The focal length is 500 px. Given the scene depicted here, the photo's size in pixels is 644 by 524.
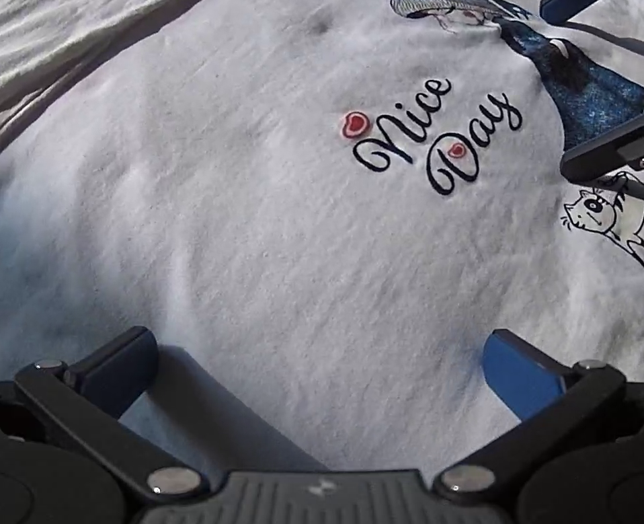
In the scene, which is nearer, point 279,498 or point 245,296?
point 279,498

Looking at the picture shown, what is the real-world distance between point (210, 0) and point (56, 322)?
17.3 centimetres

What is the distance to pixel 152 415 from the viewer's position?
14.0 cm

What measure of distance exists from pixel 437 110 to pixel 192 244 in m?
0.112

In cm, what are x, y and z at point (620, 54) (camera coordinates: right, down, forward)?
(16.5, -11.0, 22.4)

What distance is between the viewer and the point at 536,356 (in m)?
0.117

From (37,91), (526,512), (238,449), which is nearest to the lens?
(526,512)

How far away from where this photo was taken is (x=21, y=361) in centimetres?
14.4

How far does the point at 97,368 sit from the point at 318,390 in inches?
2.56

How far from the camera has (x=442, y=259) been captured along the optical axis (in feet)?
0.538

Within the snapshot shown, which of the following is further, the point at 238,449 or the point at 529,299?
the point at 529,299

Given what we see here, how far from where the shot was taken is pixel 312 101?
196 millimetres

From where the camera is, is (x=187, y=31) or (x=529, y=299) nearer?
(x=529, y=299)

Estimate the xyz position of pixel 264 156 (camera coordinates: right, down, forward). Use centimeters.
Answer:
(-2.1, -3.9, 18.3)

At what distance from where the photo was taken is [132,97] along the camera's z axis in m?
0.195

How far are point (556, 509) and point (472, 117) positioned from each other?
17.3 centimetres

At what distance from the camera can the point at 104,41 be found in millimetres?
211

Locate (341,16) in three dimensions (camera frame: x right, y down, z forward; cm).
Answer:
(0.9, -11.8, 22.2)

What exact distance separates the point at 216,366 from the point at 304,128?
0.097 meters

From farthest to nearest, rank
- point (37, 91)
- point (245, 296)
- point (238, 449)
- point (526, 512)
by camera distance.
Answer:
1. point (37, 91)
2. point (245, 296)
3. point (238, 449)
4. point (526, 512)

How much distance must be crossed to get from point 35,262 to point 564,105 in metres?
0.231

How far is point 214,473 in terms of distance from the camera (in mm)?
134

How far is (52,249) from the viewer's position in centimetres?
16.3
